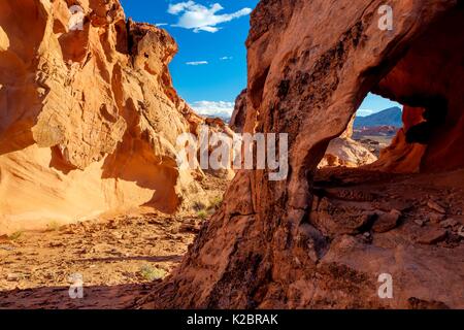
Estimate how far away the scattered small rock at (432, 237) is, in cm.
310.0
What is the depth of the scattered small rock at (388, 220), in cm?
336.9
